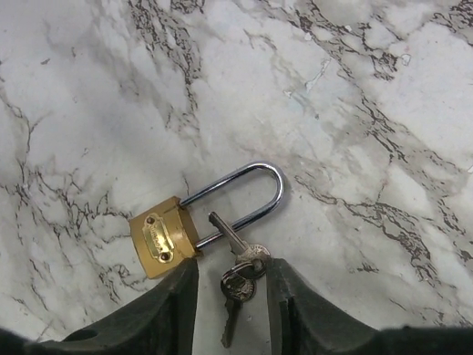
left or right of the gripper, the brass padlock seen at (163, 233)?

left

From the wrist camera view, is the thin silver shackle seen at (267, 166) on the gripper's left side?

no

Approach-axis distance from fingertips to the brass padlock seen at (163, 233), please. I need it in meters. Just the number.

0.015

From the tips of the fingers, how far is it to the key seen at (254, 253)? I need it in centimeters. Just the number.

1.1

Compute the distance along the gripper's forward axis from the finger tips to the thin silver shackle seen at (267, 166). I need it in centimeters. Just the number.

3.8

